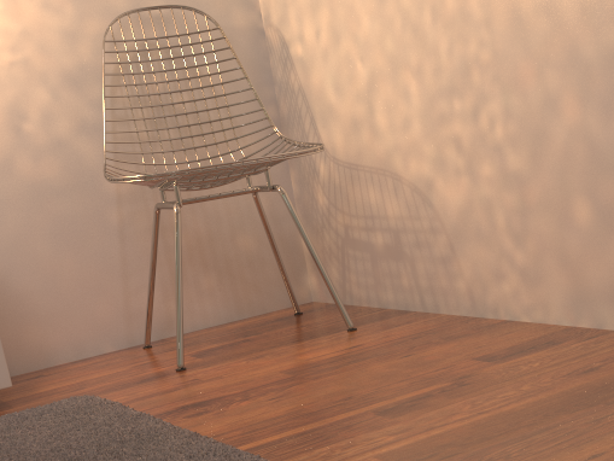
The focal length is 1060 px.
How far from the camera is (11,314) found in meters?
2.92

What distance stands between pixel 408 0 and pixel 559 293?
807 millimetres

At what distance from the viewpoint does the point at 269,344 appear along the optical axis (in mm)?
2733

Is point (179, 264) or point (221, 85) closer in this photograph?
point (179, 264)

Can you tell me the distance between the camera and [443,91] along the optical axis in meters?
2.58

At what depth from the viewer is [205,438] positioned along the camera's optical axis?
1826mm

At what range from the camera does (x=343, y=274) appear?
3.16 meters

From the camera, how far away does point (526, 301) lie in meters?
2.43

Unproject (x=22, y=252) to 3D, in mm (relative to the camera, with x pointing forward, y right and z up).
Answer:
(2945, -756, -66)

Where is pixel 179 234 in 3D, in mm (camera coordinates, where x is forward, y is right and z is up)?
(2656, -309, -14)

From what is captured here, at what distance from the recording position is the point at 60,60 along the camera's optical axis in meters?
3.01

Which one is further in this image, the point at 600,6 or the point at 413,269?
the point at 413,269

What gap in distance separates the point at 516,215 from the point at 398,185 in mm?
472

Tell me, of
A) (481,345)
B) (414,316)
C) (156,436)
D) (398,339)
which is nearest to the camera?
(156,436)

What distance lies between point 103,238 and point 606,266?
1465 mm

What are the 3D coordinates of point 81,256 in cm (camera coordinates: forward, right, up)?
(302, -62, -8)

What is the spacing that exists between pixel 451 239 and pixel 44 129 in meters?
1.14

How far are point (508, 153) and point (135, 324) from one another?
1239 millimetres

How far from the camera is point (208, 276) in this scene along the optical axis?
319 centimetres

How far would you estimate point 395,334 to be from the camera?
2.57 meters

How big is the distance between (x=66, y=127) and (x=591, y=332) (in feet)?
5.09

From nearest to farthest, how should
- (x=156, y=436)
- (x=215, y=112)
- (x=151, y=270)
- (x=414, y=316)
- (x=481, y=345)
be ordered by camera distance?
(x=156, y=436)
(x=481, y=345)
(x=414, y=316)
(x=151, y=270)
(x=215, y=112)
